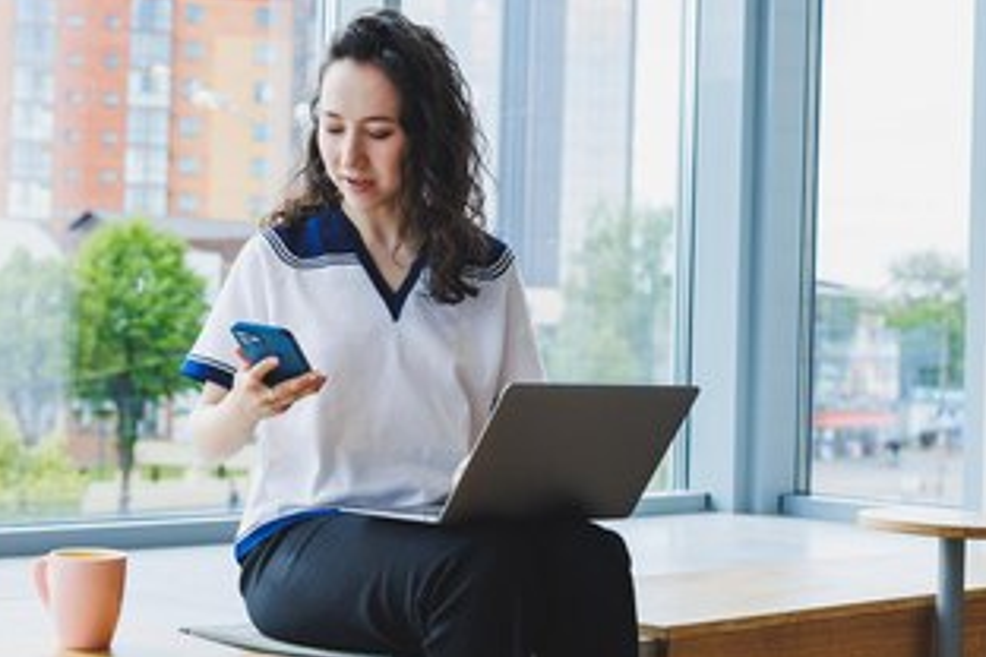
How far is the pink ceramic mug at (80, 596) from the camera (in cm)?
231.2
